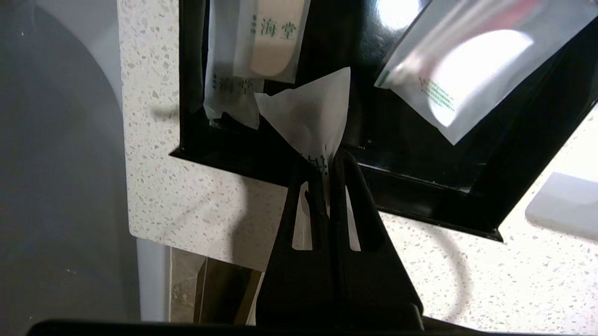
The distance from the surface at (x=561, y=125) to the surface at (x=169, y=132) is 24.8 cm.
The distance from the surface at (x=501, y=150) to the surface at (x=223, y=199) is 20.8 cm.
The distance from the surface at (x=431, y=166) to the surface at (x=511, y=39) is 8.6 cm.
